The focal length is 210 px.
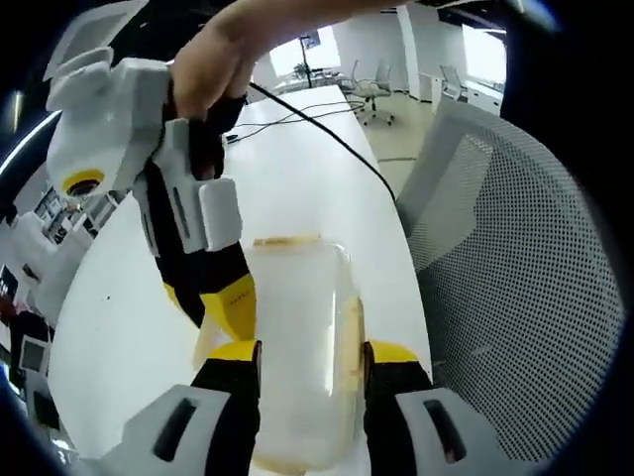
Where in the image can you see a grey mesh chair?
[505,298]

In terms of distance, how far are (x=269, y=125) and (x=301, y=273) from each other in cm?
71.1

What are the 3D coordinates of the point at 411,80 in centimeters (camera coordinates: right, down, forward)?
(214.2, -360.5, 313.3)

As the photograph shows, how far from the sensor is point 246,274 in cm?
10.4

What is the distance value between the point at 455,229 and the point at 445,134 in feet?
0.360

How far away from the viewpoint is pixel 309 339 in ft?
0.614

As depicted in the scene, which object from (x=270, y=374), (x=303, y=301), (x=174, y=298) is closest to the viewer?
(x=174, y=298)

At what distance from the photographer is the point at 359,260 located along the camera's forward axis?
0.236 m

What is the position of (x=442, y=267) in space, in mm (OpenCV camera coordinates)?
(157, 26, 221)

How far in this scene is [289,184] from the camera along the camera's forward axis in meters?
0.371

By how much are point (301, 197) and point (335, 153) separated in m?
0.167

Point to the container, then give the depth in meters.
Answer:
[301,347], 0.183 meters

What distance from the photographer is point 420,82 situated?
2.823 m

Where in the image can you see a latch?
[349, 342]

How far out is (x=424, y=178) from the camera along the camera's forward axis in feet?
0.764

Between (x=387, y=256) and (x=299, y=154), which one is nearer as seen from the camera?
(x=387, y=256)

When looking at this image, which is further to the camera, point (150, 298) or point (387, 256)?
point (150, 298)

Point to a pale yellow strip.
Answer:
[285, 241]

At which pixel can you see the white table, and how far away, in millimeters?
(296, 169), 409 millimeters

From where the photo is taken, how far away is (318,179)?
36.4 centimetres

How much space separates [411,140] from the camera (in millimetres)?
2181
